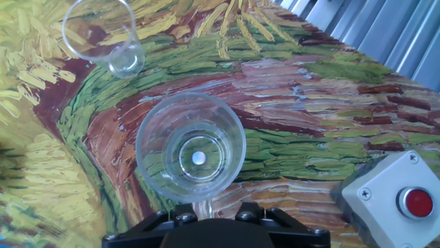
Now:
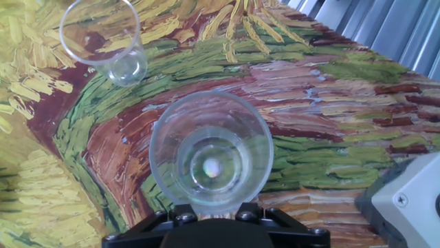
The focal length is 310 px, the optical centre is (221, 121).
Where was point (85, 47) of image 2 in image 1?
[87, 40]
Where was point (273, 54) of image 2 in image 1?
[264, 52]
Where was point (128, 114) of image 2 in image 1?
[126, 104]
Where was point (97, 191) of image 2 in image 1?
[95, 173]
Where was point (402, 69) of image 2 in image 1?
[386, 71]
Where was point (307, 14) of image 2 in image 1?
[298, 14]
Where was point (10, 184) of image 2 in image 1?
[18, 163]
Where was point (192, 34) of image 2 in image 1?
[188, 30]
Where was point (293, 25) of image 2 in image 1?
[285, 24]
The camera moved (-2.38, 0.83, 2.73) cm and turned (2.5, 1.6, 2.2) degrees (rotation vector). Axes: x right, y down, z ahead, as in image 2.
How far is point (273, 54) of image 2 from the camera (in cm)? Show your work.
In image 1: (264, 52)
Lens distortion: small
With the camera's turn undone = (264, 52) rotated by (-2.5, -1.6, -2.2) degrees = (252, 65)
Shift in x = 252 − 273 = -21 px
Pixels from centre = 252 − 221 = 31 px
Depth = (focal length × move right − pixels from centre × move ahead) ÷ shift = (310 × (-2.38) − 31 × 2.73) ÷ (-21) = (-737.8 − 84.63) ÷ (-21) = -822.43 ÷ (-21) = 39.2 cm
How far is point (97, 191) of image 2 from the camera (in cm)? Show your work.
In image 1: (95, 173)
Lens distortion: small
With the camera's turn undone = (95, 173) rotated by (-2.5, -1.6, -2.2) degrees = (86, 193)
Shift in x = 86 − 97 = -11 px
Pixels from centre = 86 − 221 = -135 px
Depth = (focal length × move right − pixels from centre × move ahead) ÷ shift = (310 × (-2.38) − (-135) × 2.73) ÷ (-11) = (-737.8 − (-368.55)) ÷ (-11) = -369.25 ÷ (-11) = 33.6 cm
